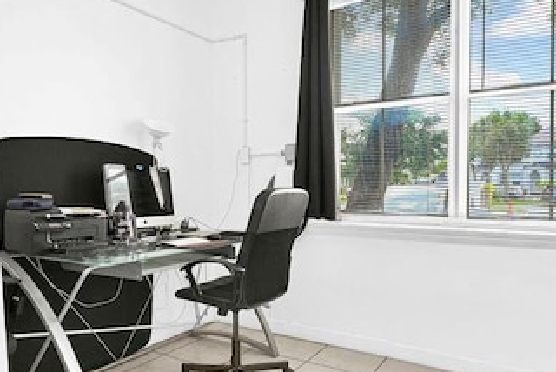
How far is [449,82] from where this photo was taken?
291cm

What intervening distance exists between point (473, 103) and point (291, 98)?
4.07 feet

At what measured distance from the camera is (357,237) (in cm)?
314

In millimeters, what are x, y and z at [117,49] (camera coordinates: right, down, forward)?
(-1079, -905, 2906)

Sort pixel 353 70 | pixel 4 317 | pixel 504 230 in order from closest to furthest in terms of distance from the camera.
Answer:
pixel 4 317 → pixel 504 230 → pixel 353 70

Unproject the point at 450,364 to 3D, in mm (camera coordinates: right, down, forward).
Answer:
(1054, 1102, 2810)

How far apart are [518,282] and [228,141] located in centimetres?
225

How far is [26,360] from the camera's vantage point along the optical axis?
2.35m

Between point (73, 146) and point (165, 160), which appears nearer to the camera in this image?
point (73, 146)

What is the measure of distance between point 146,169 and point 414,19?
2.03 metres

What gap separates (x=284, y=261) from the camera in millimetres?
2514

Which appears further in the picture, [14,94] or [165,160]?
[165,160]

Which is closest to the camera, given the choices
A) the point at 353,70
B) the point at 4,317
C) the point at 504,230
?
the point at 4,317

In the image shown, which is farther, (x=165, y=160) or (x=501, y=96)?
(x=165, y=160)

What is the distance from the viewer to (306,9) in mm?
3167

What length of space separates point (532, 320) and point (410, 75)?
1649 mm

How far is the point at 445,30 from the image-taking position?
294 centimetres

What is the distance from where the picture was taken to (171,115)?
335cm

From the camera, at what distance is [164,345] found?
319 centimetres

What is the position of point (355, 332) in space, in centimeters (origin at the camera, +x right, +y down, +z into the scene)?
(53, 103, 314)

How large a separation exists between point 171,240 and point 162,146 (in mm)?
1111

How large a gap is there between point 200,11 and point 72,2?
4.05 ft

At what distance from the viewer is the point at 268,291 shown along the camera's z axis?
2413 millimetres
